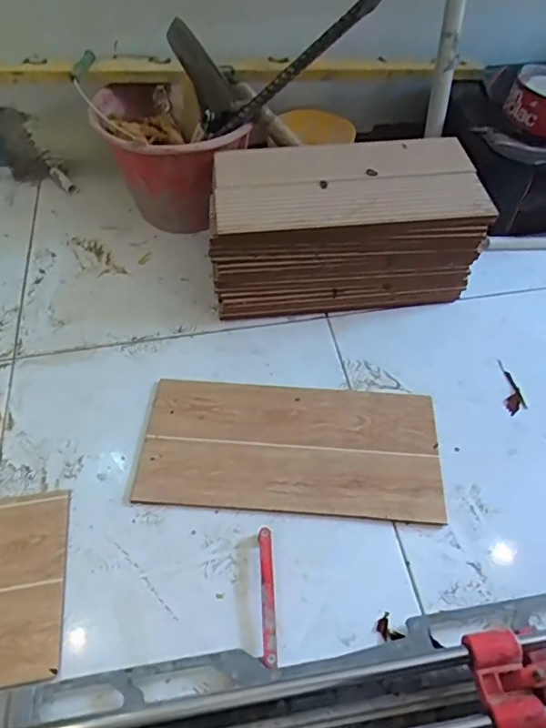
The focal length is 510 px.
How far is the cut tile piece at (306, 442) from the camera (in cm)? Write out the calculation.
Edge pixels: (143, 439), (440, 462)
Physical size ≈ 40.1 cm
Size in pixels = sqrt((440 - 143)^2 + (462 - 439)^2) = 298 px
Depth = focal length * physical size / size in pixels = 510 * 40.1 / 298 = 68.6 cm
